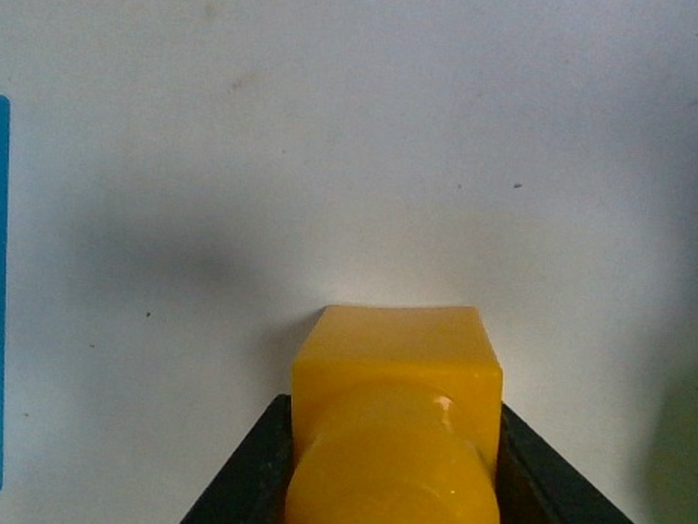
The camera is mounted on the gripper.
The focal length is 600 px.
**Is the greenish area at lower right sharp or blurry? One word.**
Blurry

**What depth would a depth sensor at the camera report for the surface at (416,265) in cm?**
12.2

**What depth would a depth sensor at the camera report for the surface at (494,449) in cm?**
8.4

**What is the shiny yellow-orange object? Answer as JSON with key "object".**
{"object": "block"}

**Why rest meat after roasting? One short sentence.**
Resting helps the meat keep its juices when it is cut.

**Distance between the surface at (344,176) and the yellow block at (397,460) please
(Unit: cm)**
6.5

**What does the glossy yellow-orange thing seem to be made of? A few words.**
Plastic or painted wood

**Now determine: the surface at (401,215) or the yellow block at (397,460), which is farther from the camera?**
surface at (401,215)

